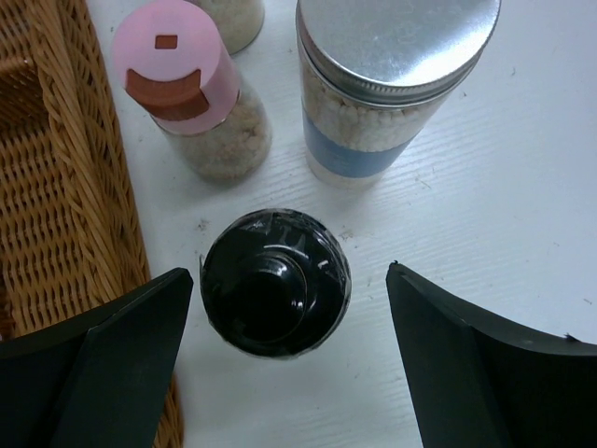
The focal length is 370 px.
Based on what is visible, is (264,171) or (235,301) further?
(264,171)

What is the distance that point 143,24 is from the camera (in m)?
0.149

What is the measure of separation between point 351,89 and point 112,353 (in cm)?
9.7

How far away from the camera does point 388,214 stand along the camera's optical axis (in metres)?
0.245

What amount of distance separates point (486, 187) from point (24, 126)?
0.317 m

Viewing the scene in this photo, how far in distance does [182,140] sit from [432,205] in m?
0.162

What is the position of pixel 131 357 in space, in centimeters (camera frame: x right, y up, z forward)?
(-4.5, -3.5, 9.7)

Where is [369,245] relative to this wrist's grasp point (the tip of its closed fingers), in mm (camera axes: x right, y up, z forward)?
(51, 7, 94)

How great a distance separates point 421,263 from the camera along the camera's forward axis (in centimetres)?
24.1

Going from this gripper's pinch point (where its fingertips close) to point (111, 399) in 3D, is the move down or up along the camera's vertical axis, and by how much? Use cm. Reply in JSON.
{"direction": "down", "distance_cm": 2.2}

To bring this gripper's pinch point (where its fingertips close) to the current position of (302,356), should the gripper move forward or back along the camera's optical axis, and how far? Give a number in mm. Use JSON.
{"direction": "forward", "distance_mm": 89}

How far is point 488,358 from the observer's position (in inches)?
2.76

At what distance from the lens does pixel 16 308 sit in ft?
0.781

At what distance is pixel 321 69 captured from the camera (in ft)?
0.367

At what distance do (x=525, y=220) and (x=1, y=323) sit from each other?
0.346 metres

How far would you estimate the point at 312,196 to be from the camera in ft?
0.812

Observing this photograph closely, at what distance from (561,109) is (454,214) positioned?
104mm

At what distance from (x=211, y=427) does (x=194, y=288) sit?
91mm

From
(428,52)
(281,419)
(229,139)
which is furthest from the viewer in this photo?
(281,419)

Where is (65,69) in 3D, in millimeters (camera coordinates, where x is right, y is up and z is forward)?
(-126, 85, 195)

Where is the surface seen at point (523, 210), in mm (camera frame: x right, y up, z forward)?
(149, 11, 242)

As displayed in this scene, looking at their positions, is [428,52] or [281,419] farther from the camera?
[281,419]

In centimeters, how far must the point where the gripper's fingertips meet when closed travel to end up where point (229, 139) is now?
8.6

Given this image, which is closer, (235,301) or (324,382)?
(235,301)

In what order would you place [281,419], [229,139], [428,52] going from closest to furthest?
[428,52] → [229,139] → [281,419]

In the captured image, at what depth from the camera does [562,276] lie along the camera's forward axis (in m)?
0.237

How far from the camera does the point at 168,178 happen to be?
9.92 inches
